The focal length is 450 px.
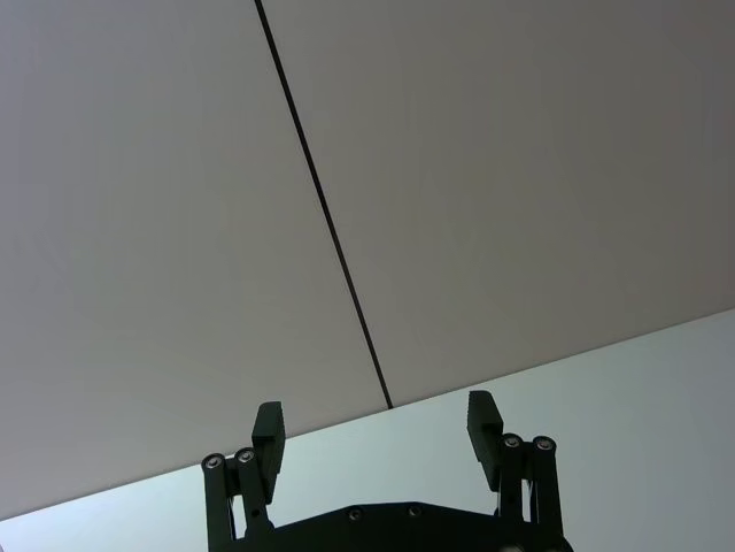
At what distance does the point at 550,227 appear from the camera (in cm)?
36.2

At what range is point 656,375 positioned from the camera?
1.271ft

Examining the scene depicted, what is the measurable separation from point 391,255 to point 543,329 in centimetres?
15.9

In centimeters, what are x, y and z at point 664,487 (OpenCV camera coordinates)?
(20.9, 14.7, 31.3)

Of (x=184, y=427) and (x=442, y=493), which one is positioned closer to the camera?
(x=442, y=493)

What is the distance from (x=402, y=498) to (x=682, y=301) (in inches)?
11.89

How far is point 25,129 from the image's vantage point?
1.001 ft

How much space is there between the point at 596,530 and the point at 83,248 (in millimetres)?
419

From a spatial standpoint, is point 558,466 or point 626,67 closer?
point 626,67

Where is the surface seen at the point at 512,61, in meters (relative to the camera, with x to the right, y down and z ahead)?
(0.101, -0.147, 0.308)

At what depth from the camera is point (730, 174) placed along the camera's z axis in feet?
1.164

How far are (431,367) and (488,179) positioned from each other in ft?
0.571

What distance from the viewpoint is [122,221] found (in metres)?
0.336

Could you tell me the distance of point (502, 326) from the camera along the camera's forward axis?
15.72 inches

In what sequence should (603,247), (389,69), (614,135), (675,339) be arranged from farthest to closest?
(675,339) → (603,247) → (614,135) → (389,69)

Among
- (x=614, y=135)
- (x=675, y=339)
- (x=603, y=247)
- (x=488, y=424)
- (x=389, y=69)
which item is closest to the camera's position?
(x=488, y=424)

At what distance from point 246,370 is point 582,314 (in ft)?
0.993

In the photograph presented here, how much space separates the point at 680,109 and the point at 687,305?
0.579 ft

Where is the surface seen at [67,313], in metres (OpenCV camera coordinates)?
(-0.242, 0.030, 0.364)

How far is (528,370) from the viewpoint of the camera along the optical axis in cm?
42.4

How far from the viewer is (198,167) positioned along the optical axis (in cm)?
32.3

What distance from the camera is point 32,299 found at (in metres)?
0.357

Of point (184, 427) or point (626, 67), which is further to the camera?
point (184, 427)
